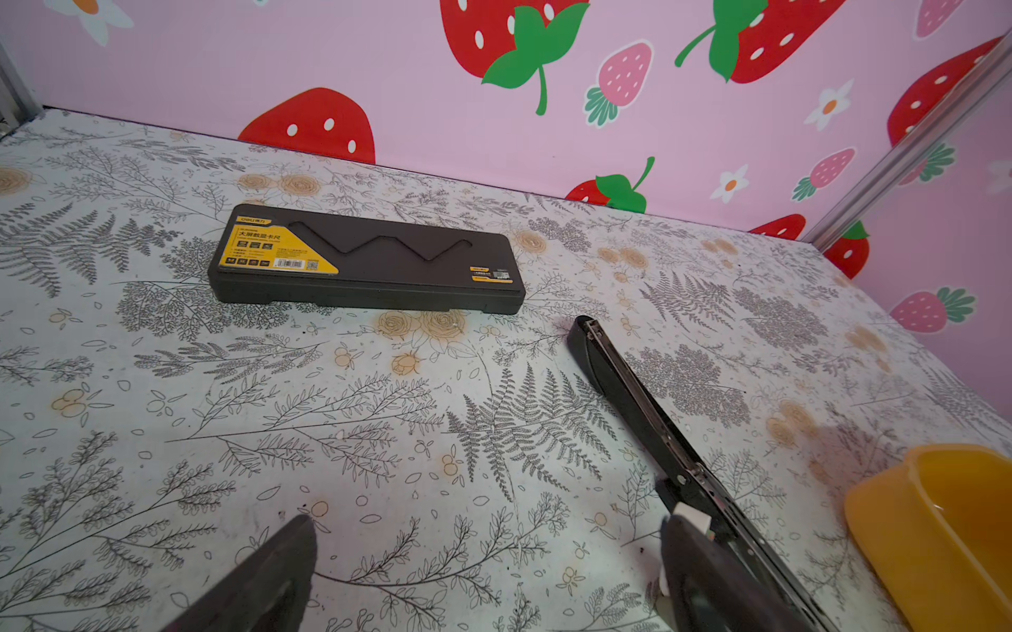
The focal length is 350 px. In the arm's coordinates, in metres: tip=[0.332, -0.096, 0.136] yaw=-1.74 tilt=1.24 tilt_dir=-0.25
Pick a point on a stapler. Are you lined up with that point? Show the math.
Stapler: pixel (646, 416)
Where the gripper would land, going straight down: (430, 613)
Offset right in the picture ≈ 0.150 m
Offset up in the picture ≈ 0.113 m
Picture right, in the arm's axes = (cos(yaw), sin(yaw)) = (cos(-1.74), sin(-1.74)) = (-0.168, -0.986)
Picture up, in the arm's axes = (-sin(yaw), cos(yaw)) = (0.986, -0.168)
Move = offset right × picture right + offset up × picture up = 0.150 × (-0.168, -0.986) + 0.113 × (0.986, -0.168) = (0.086, -0.167) m
Goal = tip + move = (0.332, -0.096) + (0.086, -0.167) = (0.418, -0.263) m
Distance to move = √(0.086² + (-0.167)²) = 0.188 m
Lined up (within 0.02 m)? 0.188 ≥ 0.02, so no
